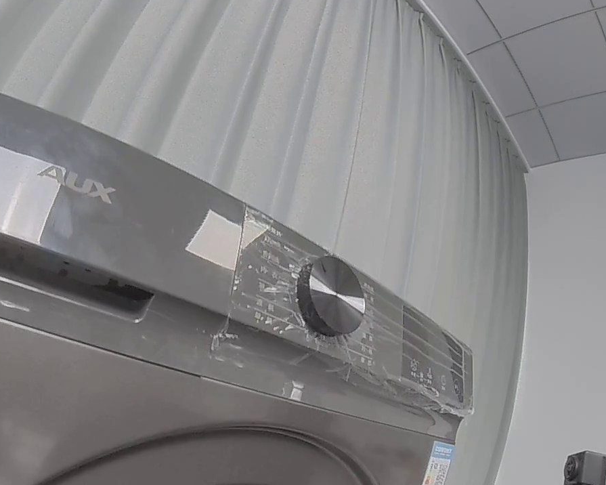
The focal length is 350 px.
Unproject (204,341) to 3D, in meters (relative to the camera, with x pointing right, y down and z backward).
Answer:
(-0.058, 0.057, -0.196)

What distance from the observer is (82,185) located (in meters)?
0.170

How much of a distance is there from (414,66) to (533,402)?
6.964 feet

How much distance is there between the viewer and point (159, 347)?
178 mm

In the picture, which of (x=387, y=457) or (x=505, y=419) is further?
(x=505, y=419)

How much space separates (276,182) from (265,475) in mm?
834

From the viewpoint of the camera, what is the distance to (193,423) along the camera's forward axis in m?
0.184

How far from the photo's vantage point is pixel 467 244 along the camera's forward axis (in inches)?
72.16

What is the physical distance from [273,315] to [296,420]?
3.21 inches

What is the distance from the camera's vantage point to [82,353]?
0.497ft

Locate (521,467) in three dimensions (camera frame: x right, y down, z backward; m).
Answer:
(1.534, 1.325, -1.882)

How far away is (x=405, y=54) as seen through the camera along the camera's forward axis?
5.766 ft

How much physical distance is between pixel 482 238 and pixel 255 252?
6.723ft

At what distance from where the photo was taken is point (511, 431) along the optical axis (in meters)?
2.057

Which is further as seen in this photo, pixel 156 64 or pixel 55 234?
pixel 156 64

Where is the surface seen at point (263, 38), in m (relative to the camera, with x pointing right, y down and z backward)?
(-0.095, -0.655, -1.099)

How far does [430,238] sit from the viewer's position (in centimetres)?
154.1

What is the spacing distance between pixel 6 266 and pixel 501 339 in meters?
2.454

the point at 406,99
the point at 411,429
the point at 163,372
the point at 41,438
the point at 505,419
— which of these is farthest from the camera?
the point at 505,419

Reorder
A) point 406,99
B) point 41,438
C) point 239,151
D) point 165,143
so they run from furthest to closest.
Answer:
point 406,99 > point 239,151 > point 165,143 > point 41,438

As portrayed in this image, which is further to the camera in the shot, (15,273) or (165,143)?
(165,143)

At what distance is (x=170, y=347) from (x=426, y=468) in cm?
33.8

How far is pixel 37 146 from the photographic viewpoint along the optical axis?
0.160 m
